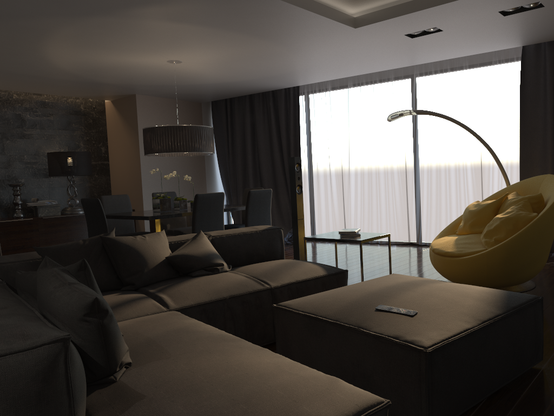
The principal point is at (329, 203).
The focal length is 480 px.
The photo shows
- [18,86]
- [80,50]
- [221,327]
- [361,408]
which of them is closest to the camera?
[361,408]

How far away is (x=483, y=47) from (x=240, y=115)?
14.5ft

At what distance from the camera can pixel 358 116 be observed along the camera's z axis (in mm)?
7403

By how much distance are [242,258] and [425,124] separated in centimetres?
401

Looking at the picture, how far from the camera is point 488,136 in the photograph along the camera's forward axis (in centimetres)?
639

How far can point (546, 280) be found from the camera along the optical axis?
14.8ft

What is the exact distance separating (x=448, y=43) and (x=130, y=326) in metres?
4.52

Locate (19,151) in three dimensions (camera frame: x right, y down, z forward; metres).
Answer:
(-4.59, -0.77, 7.05)

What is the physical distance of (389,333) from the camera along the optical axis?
205 cm

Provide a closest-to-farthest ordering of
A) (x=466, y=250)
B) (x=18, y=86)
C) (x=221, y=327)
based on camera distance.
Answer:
1. (x=221, y=327)
2. (x=466, y=250)
3. (x=18, y=86)

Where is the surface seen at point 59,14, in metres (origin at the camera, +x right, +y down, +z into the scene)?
(-2.22, -1.55, 3.91)

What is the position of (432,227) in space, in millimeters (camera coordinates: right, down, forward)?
(1488, 353, 6863)

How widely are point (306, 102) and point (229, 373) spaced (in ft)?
21.8

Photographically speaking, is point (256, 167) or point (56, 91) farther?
point (256, 167)

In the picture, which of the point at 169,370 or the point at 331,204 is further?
the point at 331,204

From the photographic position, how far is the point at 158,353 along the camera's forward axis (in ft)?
5.95

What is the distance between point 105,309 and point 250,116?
275 inches

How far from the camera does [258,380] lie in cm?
157

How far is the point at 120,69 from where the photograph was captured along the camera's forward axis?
5852 millimetres

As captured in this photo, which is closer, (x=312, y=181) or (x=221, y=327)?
(x=221, y=327)

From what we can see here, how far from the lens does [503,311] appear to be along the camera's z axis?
232 centimetres

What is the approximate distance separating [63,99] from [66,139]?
62cm

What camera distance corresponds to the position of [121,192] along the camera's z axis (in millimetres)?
7941
